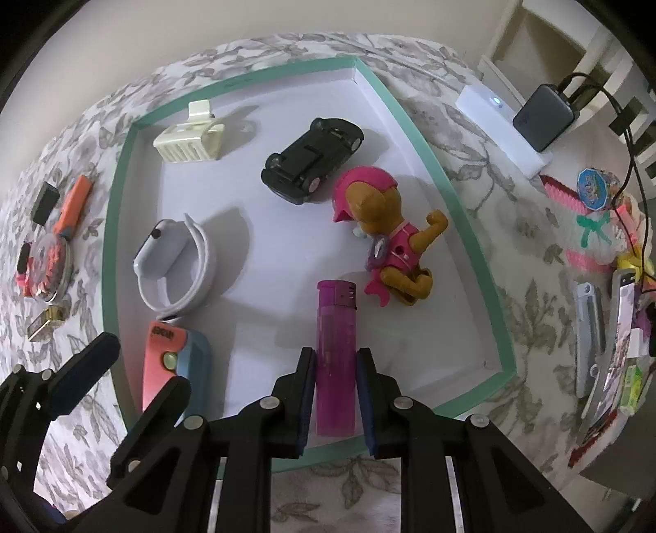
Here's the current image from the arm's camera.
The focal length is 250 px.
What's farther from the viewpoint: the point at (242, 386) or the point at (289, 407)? point at (242, 386)
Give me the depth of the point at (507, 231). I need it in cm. 16.7
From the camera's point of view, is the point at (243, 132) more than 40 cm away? no
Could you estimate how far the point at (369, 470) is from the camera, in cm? 12.9
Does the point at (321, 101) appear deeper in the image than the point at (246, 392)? yes
